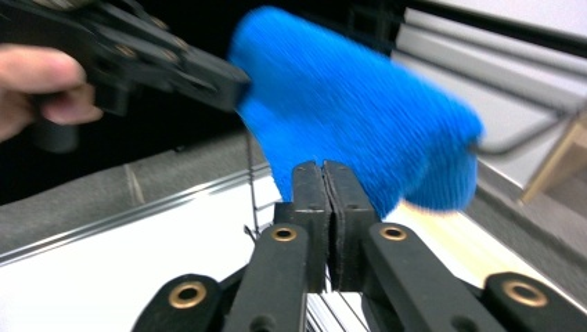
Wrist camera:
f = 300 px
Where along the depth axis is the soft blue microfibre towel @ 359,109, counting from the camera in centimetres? 13.0 centimetres
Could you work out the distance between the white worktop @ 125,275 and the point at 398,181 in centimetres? 34.8 centimetres
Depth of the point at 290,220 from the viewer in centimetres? 7.9 centimetres
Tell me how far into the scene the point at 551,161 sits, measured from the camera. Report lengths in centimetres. 112.7 centimetres
